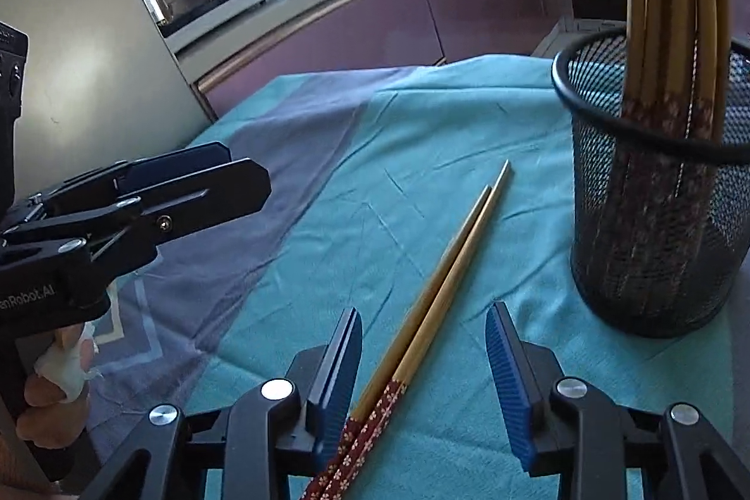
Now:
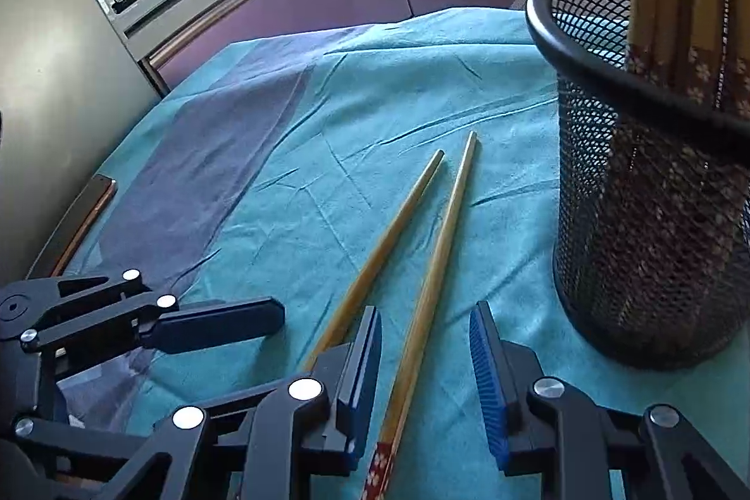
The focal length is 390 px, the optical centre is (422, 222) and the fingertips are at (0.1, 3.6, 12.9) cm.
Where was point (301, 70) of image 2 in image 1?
[356, 105]
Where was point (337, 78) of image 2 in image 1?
[390, 113]
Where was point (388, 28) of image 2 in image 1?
[431, 71]
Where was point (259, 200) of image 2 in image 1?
[324, 212]
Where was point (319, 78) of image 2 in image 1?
[373, 113]
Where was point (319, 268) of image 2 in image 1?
[380, 264]
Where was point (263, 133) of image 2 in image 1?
[323, 157]
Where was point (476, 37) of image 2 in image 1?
[509, 82]
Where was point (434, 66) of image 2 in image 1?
[474, 107]
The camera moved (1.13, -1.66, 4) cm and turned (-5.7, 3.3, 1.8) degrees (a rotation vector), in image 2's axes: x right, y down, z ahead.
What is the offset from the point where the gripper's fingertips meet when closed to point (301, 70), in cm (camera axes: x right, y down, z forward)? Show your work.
Same point in image 1: (356, 105)
Lens distortion: too large to triangulate
Depth ~ 26.1 cm
Right of the camera ~ -8.8 cm
Down from the camera ~ -11.1 cm
Offset = (right, down, depth) - fingertips = (-8.8, -11.1, 26.1) - (0.1, 3.6, 12.9) = (-8.9, -14.7, 13.2) cm
Between the fingers? no
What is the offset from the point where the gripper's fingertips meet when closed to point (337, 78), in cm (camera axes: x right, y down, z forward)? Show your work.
Same point in image 1: (390, 113)
Lens distortion: too large to triangulate
Depth ~ 24.4 cm
Right of the camera ~ -5.6 cm
Down from the camera ~ -9.6 cm
Offset = (right, down, depth) - fingertips = (-5.6, -9.6, 24.4) - (0.1, 3.6, 12.9) = (-5.7, -13.2, 11.5) cm
Between the fingers? no
